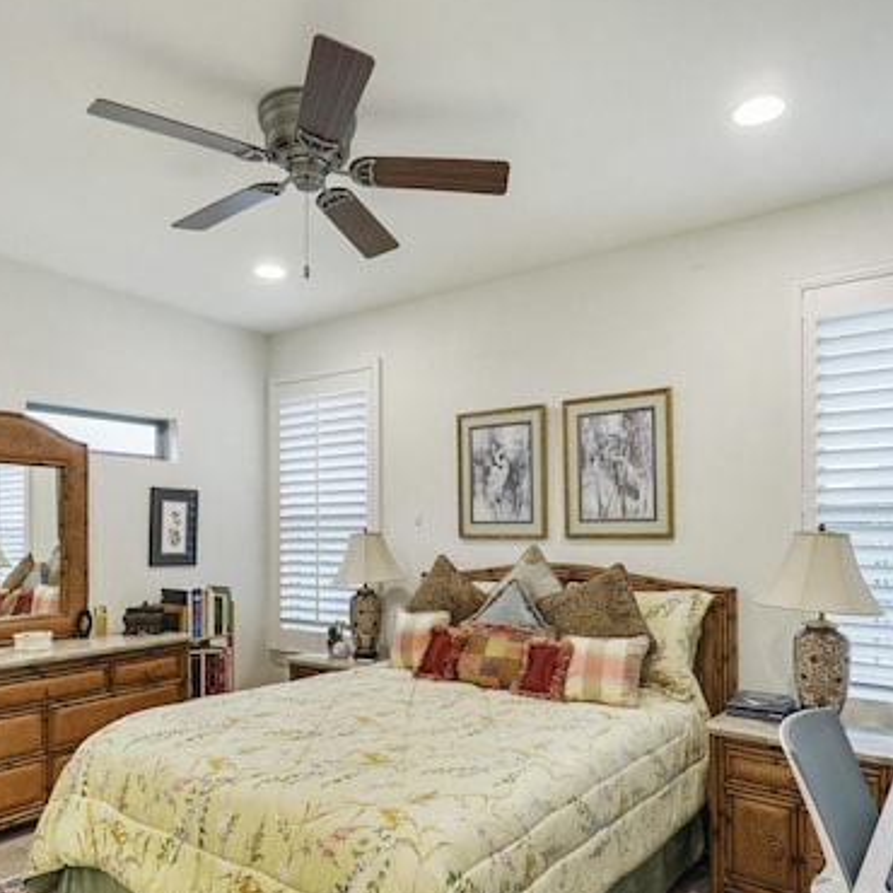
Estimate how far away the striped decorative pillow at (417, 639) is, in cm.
378.3
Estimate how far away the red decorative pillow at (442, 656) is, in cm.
353.7
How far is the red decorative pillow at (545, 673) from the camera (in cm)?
319.0
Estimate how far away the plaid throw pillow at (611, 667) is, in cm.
309.5
